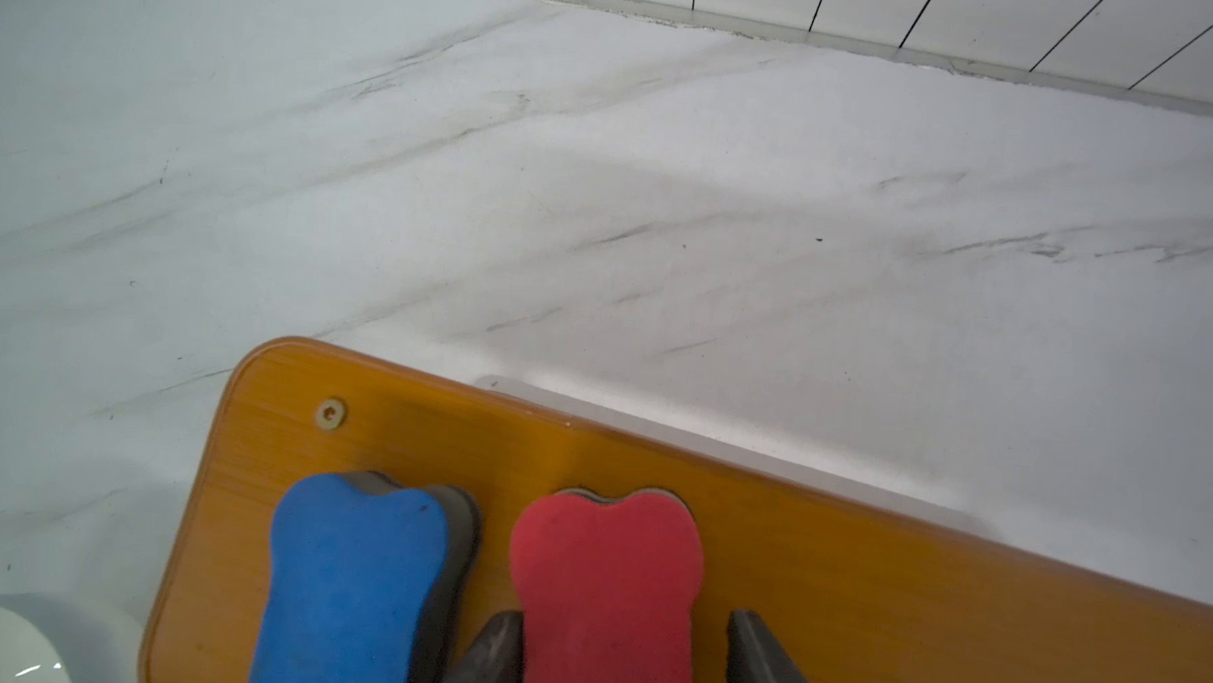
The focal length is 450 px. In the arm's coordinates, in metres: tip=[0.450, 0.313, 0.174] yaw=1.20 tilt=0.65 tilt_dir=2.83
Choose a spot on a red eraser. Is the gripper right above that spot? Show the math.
Red eraser: at (608, 569)
Spot straight below the gripper: (627, 637)
Error right in the image ≈ -0.003 m
Error up in the image ≈ 0.015 m
Image right, in the arm's axes = (cos(yaw), sin(yaw)) = (cos(1.20), sin(1.20)) = (0.362, 0.932)
Image up, in the arm's axes = (-sin(yaw), cos(yaw)) = (-0.932, 0.362)
Move = error right × image right + error up × image up = -0.003 × (0.362, 0.932) + 0.015 × (-0.932, 0.362) = (-0.015, 0.003) m
Goal = tip + move = (0.450, 0.313) + (-0.015, 0.003) = (0.435, 0.316) m
Distance to move = √((-0.015)² + 0.003²) = 0.015 m
Lined up (within 0.02 m)? 0.015 < 0.02, so yes
